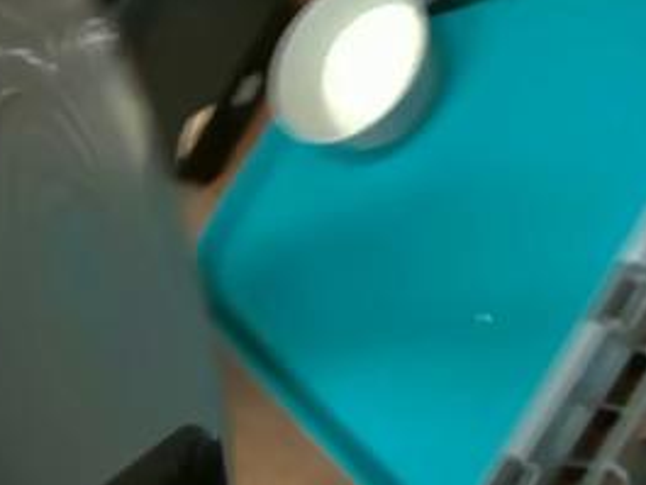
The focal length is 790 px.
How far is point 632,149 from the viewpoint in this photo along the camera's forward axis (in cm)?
42.9

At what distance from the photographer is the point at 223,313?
593mm

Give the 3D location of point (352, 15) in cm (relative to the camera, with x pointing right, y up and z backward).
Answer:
(2.2, 16.2, -55.6)

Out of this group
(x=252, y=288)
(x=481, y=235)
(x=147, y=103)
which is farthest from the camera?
(x=147, y=103)

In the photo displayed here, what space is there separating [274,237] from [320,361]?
0.341ft

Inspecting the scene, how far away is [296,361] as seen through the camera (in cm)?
54.3

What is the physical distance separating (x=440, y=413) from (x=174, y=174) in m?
0.311

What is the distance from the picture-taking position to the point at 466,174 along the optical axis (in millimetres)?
495

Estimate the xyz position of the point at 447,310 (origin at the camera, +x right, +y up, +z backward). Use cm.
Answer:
(7.6, -4.1, -47.8)

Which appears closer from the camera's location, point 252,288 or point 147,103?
point 252,288

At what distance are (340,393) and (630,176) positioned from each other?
0.225 meters

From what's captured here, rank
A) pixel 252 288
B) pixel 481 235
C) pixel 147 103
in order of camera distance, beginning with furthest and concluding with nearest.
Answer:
1. pixel 147 103
2. pixel 252 288
3. pixel 481 235

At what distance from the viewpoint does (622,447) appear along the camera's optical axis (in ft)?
1.263

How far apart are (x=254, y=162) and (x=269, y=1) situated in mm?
148

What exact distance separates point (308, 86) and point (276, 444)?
0.243 m

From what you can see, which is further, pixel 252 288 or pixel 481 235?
pixel 252 288

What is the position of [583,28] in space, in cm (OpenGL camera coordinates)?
(16.2, 13.3, -46.7)

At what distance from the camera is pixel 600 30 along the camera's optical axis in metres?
0.459

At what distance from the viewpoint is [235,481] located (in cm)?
54.8

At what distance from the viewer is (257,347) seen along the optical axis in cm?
56.5

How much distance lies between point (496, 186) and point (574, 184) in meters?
0.051

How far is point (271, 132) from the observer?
23.71 inches
